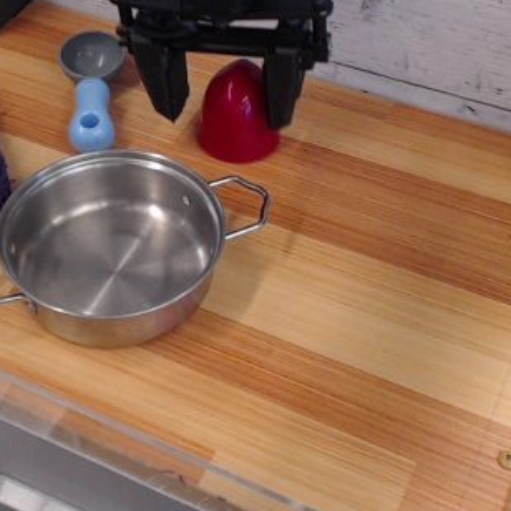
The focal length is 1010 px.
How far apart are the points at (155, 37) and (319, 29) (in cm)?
7.6
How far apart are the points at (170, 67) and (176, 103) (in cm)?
2.4
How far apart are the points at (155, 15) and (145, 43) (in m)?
0.01
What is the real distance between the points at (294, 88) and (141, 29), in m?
0.08
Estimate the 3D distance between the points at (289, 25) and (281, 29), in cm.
1.1
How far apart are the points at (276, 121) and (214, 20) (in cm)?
6.2
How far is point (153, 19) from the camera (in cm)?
46.5
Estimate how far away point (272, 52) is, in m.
0.45
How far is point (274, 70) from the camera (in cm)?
45.3
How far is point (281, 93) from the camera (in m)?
0.46
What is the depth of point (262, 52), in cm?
46.0
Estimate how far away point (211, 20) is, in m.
0.44
